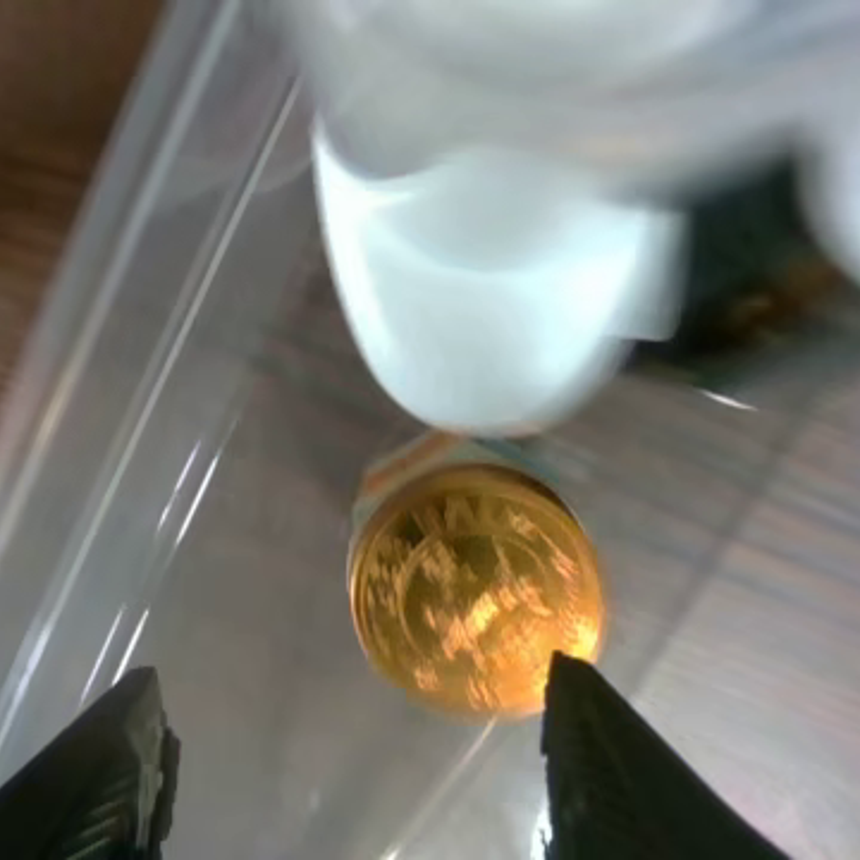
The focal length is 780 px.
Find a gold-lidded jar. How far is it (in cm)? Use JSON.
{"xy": [476, 574], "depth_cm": 11.8}
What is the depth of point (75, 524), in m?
0.182
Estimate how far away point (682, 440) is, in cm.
16.7
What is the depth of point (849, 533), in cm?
16.8
